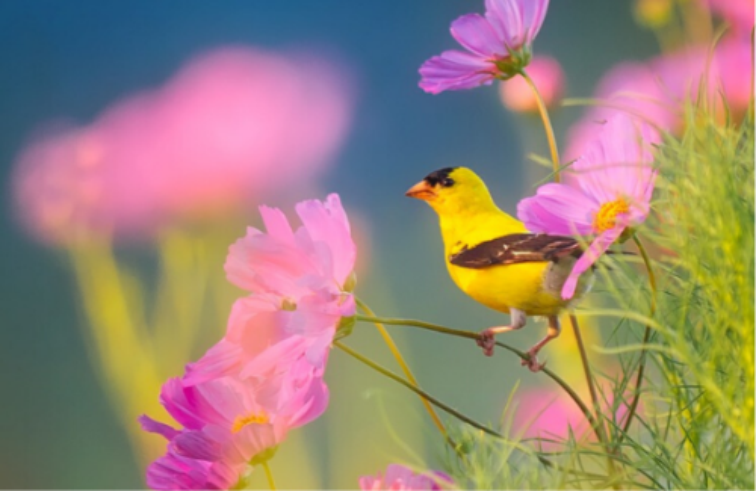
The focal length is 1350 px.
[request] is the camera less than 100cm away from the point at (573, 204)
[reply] yes
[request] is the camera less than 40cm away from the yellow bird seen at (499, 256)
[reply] no
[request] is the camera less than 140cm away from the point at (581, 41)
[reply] yes
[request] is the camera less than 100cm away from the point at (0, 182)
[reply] yes
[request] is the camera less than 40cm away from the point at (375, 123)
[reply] no
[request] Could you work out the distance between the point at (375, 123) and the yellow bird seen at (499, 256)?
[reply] 0.135m
